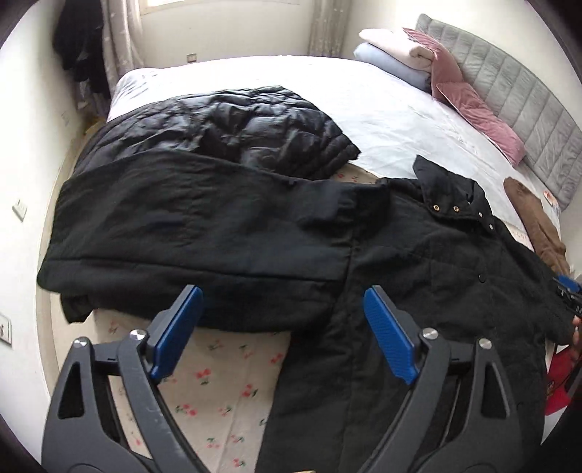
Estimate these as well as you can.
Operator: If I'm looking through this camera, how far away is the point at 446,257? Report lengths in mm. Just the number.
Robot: 252
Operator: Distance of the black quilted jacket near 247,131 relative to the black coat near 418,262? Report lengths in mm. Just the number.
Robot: 312
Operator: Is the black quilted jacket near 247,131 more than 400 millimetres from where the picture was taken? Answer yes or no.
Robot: No
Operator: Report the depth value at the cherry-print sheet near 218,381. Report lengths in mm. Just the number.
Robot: 178
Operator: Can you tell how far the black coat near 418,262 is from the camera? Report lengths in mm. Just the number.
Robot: 242
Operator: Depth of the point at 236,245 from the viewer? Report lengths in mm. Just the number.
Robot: 205
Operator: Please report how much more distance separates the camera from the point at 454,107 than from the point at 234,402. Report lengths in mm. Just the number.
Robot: 714
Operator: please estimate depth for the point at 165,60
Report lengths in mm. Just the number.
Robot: 1307
